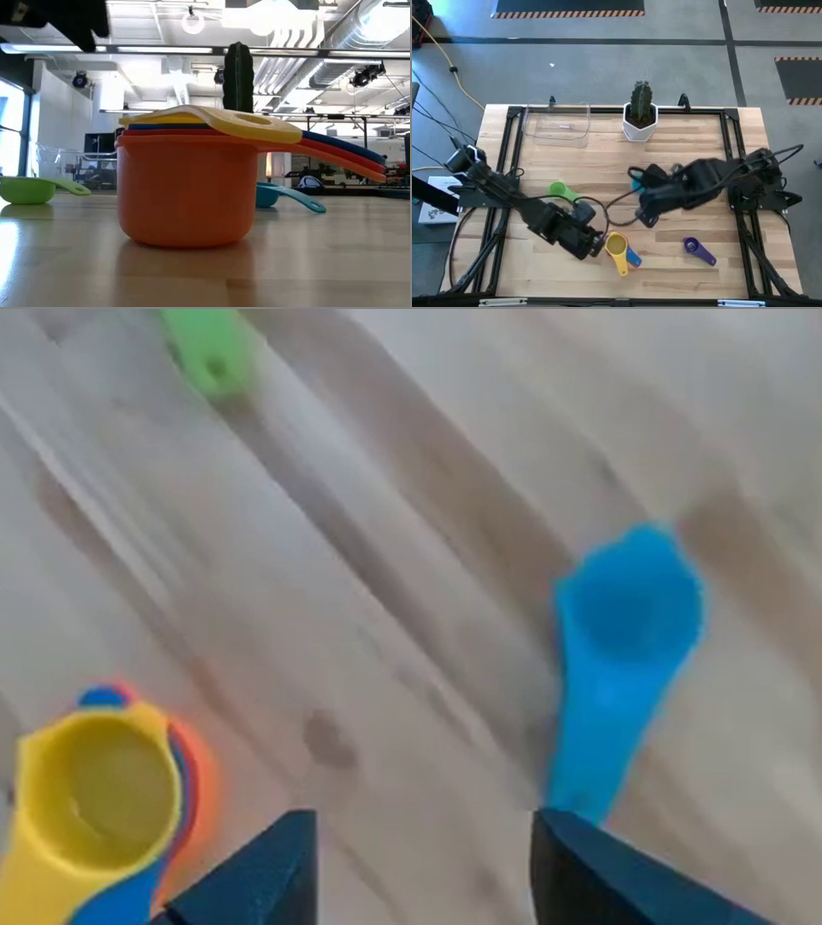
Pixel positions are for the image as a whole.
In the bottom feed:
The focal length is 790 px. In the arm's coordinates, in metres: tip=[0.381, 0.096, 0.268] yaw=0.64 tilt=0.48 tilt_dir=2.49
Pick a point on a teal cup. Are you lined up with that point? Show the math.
Teal cup: pixel (624, 632)
Going straight down, the gripper lands at: (463, 800)
Error right in the picture ≈ 0.076 m
Error up in the picture ≈ 0.080 m
Picture right, in the arm's axes = (cos(yaw), sin(yaw)) = (cos(0.64), sin(0.64)) = (0.802, 0.597)
Picture up, in the arm's axes = (-sin(yaw), cos(yaw)) = (-0.597, 0.802)
Move = error right · picture right + error up · picture up = 0.076 · (0.802, 0.597) + 0.080 · (-0.597, 0.802) = (0.013, 0.110) m
Target = tip + move = (0.381, 0.096) + (0.013, 0.110) = (0.394, 0.206) m
Distance to move = √(0.013² + 0.110²) = 0.111 m
Lined up (within 0.02 m)? 0.111 ≥ 0.02, so no
